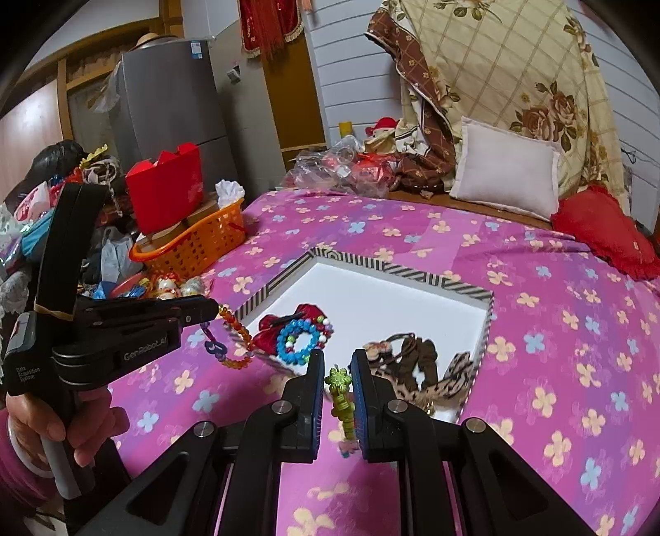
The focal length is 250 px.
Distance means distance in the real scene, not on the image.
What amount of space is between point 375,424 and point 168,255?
55.8 centimetres

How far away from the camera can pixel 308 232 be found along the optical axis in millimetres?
622

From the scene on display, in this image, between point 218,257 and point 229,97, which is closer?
point 218,257

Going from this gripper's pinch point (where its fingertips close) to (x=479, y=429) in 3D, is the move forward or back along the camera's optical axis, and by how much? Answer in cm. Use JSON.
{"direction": "back", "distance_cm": 7.1}

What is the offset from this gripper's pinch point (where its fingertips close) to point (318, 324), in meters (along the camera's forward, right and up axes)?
(0.223, -0.020, -0.007)

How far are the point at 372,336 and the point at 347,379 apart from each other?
8.64 inches

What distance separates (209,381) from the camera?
31.5cm

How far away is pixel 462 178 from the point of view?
753 millimetres

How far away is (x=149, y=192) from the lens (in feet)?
1.359

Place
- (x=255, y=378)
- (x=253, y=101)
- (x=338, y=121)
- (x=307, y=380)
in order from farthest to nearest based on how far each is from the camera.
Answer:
(x=253, y=101), (x=338, y=121), (x=255, y=378), (x=307, y=380)

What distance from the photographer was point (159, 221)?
468 mm

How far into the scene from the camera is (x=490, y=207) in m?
0.701

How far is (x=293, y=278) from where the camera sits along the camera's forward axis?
454mm

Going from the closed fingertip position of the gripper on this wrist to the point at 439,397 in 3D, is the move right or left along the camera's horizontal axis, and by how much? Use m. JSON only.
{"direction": "right", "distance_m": 0.110}

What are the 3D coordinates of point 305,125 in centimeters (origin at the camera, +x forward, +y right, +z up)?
(116.4, -14.3, 91.2)

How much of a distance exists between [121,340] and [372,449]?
12.0 centimetres

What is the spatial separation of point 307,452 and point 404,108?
1.143 meters

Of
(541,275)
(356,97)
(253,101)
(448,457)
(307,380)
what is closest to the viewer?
(448,457)

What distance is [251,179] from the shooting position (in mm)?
1638

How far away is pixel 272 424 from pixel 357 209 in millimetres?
700

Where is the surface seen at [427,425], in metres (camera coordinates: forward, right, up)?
(0.065, 0.028, -0.040)

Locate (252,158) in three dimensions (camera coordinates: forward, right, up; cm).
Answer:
(151.7, -55.1, 93.1)

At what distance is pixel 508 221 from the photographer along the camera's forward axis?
0.534 m

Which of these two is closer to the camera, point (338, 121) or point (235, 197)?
point (235, 197)

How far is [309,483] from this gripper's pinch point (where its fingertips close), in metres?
0.169

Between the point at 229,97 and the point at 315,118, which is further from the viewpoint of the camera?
the point at 229,97

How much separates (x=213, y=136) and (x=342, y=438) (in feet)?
4.995
